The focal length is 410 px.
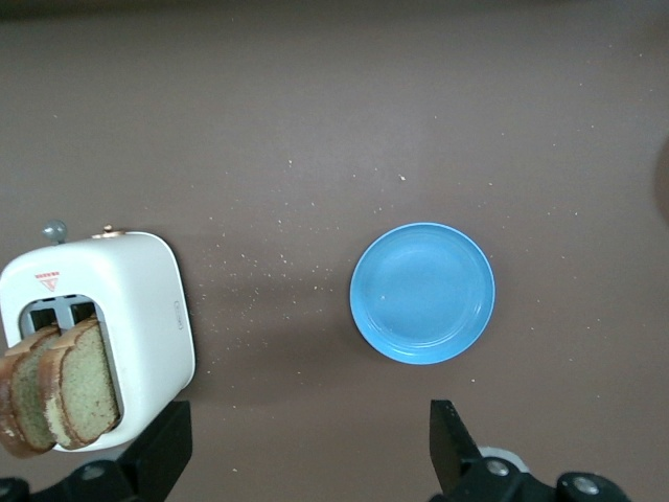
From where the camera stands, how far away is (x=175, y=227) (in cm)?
55.9

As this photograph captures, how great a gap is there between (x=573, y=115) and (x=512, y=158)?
9.9cm

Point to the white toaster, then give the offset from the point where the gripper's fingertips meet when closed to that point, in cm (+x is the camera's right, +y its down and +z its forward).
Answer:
(137, 314), offset (-20.4, 0.1, 26.7)

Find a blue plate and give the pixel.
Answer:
(422,294)

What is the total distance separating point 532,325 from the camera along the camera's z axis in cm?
58.0

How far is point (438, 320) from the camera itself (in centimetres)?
57.1

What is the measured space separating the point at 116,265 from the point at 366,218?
0.311 m

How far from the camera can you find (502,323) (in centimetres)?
58.0

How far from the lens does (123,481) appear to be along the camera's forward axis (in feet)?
0.331

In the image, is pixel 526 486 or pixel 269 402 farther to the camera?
pixel 269 402

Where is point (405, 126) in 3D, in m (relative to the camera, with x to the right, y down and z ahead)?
(0.090, -0.174, 0.545)

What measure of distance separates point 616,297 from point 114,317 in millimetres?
649

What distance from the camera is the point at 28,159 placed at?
0.546 metres

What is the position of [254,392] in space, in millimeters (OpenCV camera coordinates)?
(-122, 200, 589)

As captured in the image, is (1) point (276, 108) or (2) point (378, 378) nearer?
(1) point (276, 108)

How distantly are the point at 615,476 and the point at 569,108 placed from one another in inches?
21.60

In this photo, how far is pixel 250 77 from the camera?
0.535 metres

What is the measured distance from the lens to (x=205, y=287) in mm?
570

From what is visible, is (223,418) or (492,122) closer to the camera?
(492,122)
